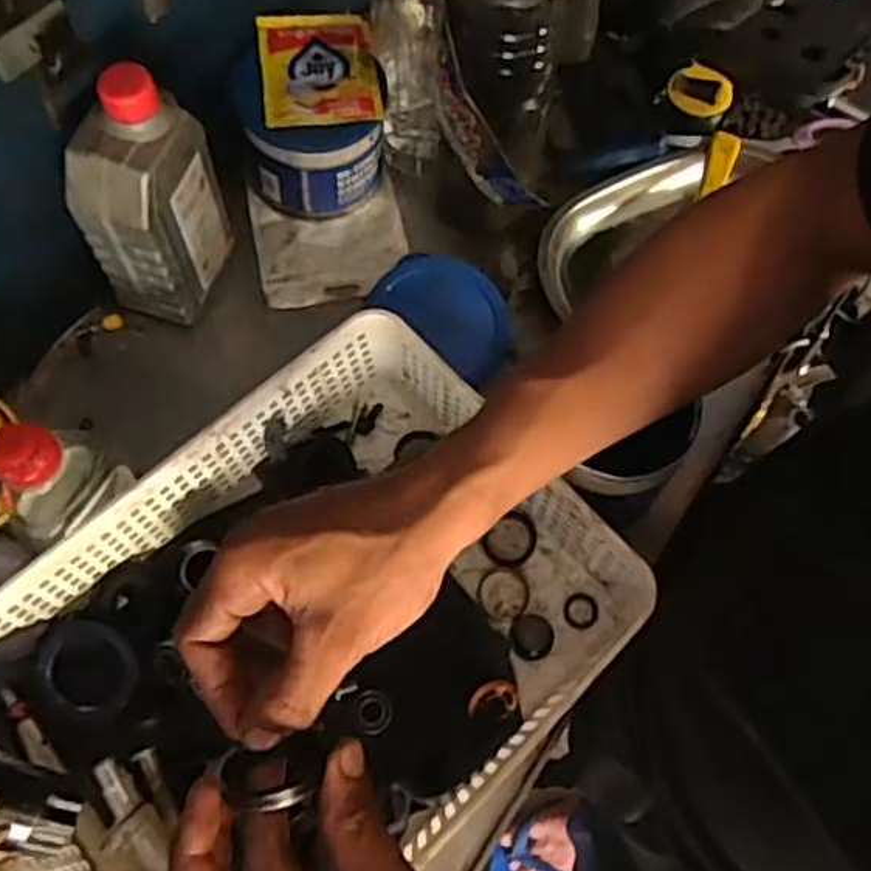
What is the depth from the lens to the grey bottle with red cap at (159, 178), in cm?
55.7
